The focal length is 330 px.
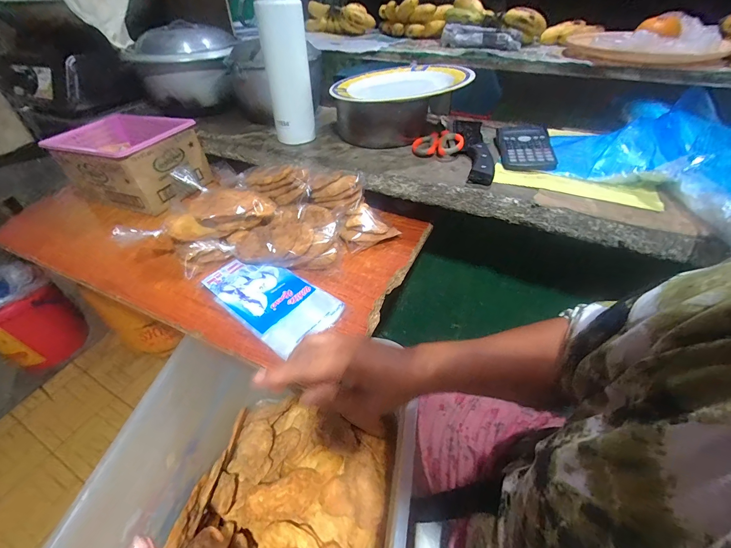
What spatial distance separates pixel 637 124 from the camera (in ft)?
1.489

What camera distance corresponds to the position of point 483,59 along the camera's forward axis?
0.639m

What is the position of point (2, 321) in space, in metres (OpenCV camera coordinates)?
(-1.196, 0.155, 1.087)

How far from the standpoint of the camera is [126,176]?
22.78 inches

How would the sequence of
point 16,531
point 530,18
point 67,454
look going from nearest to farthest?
point 530,18 → point 16,531 → point 67,454

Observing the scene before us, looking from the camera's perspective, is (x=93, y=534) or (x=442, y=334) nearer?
(x=93, y=534)

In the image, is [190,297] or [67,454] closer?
[190,297]

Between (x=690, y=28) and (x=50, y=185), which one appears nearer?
(x=690, y=28)

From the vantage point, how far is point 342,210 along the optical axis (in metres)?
0.517

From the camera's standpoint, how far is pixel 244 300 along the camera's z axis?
1.449 feet

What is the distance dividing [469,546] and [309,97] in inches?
27.63

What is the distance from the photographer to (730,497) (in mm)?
159

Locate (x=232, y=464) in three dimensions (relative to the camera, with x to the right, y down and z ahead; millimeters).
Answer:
(-216, 308, 532)

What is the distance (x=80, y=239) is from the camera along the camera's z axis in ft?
1.921

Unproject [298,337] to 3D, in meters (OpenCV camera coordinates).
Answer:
(-0.081, 0.077, 0.397)

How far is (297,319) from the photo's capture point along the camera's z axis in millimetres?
416

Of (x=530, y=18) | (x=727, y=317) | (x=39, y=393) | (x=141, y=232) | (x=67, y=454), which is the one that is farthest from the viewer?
(x=39, y=393)

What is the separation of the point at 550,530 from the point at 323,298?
316 millimetres

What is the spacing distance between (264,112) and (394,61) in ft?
0.968

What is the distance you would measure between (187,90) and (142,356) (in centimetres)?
100.3

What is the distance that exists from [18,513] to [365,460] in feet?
3.483

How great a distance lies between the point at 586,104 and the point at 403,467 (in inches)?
27.41

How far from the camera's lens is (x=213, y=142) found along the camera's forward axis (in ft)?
2.208
